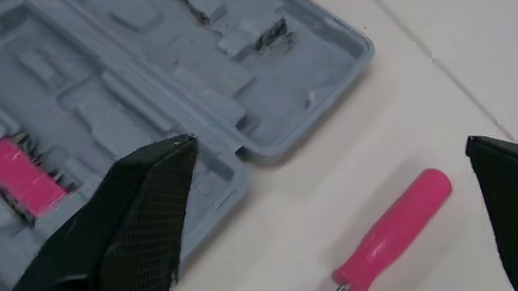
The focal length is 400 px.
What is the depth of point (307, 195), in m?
0.225
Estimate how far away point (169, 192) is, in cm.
8.2
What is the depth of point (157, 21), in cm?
26.5
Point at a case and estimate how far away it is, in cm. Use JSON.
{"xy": [178, 46], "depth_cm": 25.7}
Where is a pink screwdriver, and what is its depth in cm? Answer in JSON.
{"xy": [393, 232], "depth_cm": 20.3}
